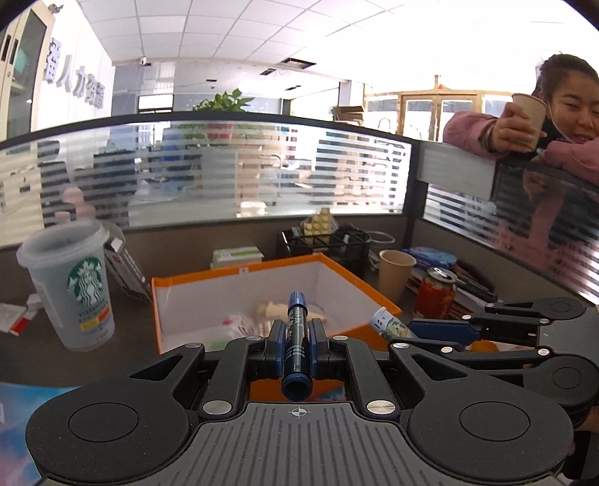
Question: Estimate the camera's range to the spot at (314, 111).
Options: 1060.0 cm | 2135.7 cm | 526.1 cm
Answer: 526.1 cm

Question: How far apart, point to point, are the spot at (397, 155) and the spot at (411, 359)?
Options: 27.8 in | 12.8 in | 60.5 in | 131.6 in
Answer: 27.8 in

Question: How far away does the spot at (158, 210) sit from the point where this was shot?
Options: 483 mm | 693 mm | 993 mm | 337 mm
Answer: 483 mm

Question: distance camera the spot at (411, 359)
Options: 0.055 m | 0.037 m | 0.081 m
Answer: 0.081 m

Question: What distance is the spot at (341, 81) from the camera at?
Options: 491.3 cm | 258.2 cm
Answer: 491.3 cm

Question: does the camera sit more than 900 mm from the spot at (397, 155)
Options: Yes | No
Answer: No

